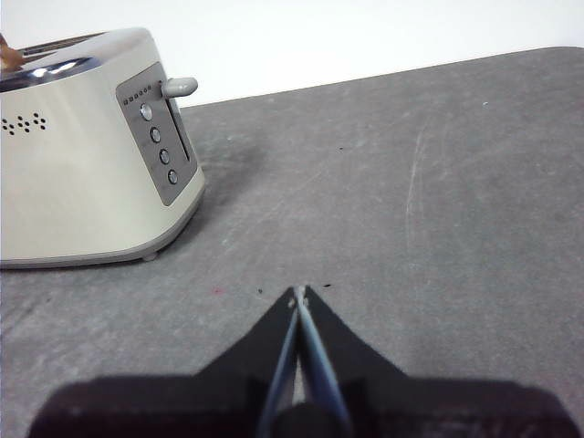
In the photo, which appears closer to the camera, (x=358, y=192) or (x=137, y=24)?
(x=358, y=192)

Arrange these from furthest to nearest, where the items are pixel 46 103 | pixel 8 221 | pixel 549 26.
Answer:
pixel 549 26 → pixel 8 221 → pixel 46 103

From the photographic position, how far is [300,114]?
64.0 centimetres

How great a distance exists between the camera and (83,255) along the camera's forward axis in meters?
0.369

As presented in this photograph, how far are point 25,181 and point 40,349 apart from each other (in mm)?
132

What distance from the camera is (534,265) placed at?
0.938 ft

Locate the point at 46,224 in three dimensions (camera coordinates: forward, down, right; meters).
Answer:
(0.353, 0.006, -0.216)

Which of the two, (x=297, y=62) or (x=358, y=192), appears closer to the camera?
(x=358, y=192)

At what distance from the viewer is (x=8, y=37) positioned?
2.480 ft

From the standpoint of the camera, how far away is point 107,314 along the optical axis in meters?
0.332

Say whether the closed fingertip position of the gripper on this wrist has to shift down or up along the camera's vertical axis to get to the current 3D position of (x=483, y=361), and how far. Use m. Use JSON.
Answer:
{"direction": "down", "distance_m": 0.052}

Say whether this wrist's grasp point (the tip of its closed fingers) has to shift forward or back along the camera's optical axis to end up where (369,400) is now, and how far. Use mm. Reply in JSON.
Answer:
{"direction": "back", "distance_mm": 68}

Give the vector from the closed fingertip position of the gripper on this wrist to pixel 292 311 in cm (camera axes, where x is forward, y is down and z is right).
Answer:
(-1.5, -0.5, -0.3)

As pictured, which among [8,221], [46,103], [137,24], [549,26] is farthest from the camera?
[137,24]

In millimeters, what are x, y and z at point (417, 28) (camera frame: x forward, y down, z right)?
(683, -312, 195)

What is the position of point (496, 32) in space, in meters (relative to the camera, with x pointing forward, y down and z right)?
(0.672, -0.301, 0.321)

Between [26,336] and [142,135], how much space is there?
18.5cm

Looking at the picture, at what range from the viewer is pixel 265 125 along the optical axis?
2.060ft

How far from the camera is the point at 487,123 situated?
0.480m

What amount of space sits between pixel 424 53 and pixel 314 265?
1.729ft

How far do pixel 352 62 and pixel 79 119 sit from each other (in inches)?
20.81

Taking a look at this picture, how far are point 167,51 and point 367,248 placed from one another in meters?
0.598

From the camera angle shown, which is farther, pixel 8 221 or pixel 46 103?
pixel 8 221

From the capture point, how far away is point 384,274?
1.009 feet

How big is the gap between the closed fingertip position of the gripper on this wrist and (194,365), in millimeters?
178

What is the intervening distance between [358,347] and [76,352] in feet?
0.933

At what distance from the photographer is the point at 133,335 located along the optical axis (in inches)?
12.05
